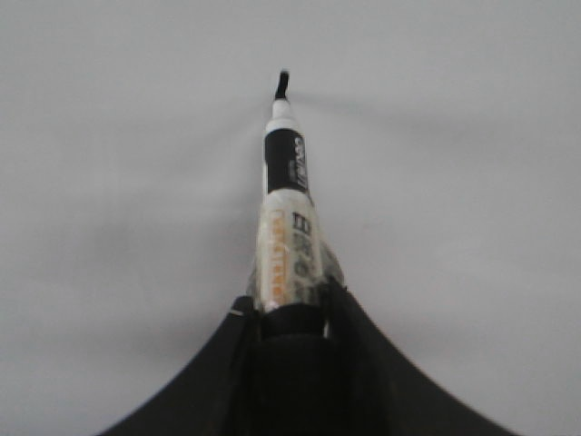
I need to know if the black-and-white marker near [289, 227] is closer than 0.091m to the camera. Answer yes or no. No
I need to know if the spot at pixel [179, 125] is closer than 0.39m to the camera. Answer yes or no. Yes
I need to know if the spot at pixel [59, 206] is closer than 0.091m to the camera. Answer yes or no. No
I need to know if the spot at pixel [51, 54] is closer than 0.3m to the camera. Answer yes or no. Yes
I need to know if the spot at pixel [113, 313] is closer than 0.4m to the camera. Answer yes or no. Yes
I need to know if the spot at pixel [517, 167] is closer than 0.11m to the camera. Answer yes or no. No
